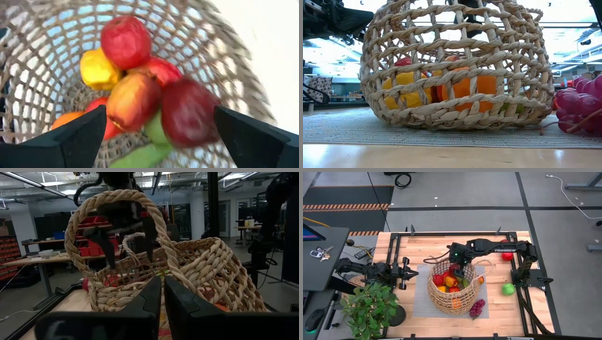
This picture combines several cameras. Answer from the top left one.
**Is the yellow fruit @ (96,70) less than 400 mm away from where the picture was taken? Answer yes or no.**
Yes

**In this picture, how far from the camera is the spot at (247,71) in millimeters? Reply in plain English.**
The range from the camera to the spot at (247,71) is 128 mm.

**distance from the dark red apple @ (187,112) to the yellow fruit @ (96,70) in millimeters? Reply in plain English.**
The Euclidean distance from the dark red apple @ (187,112) to the yellow fruit @ (96,70) measures 178 mm.

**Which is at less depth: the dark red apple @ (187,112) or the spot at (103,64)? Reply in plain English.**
Looking at the dark red apple @ (187,112) and the spot at (103,64), what sits nearer the lens is the dark red apple @ (187,112).

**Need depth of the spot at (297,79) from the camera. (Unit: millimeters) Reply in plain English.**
In this image, the depth of the spot at (297,79) is roughly 268 mm.

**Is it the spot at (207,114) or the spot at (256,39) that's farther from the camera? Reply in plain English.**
Depth comparison of the spot at (207,114) and the spot at (256,39): the farther is the spot at (256,39).

